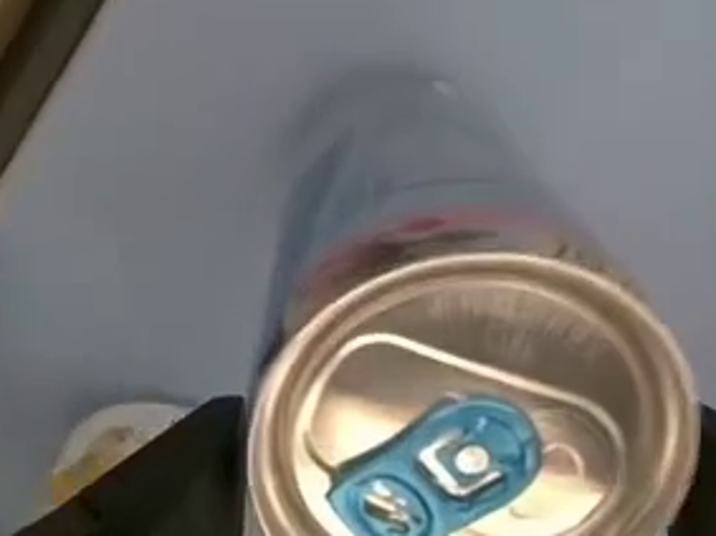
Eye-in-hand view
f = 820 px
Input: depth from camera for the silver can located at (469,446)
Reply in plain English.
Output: It's 8.8cm away.
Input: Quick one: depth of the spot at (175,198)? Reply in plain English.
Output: It's 21.5cm away.
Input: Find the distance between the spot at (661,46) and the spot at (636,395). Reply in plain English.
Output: approx 14.0cm
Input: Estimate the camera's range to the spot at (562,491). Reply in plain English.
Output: Close to 9.0cm.
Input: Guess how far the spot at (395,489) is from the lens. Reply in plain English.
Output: I'd say 8.9cm.
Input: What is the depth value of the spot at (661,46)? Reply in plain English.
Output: 20.2cm.
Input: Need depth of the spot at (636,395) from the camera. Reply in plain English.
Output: Close to 8.8cm.
